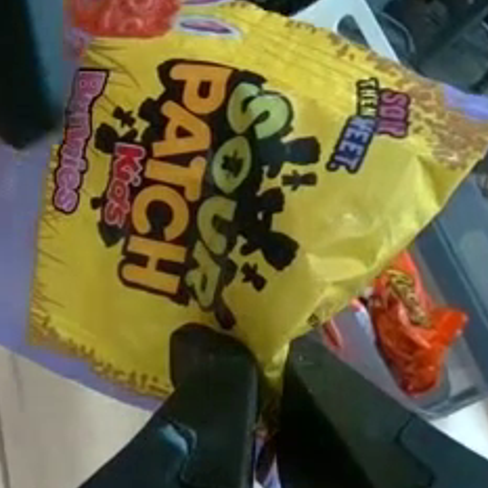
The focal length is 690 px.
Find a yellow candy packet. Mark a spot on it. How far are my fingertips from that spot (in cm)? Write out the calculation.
Where the fingertips would meet: at (275, 364), depth ≈ 10.9 cm
Yellow candy packet: at (214, 170), depth ≈ 10.2 cm
Forward = object depth - fingertip depth = 10.2 - 10.9 = -0.7 cm
Right of the fingertips ≈ -1.0 cm
Down from the fingertips ≈ -3.0 cm
Straight-line distance = sqrt(forward^2 + right^2 + down^2) = sqrt((-0.7)^2 + (-1.0)^2 + (-3.0)^2) = 3.2 cm
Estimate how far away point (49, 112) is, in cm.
9.9
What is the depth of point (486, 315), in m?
0.436
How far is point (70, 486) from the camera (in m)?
0.259
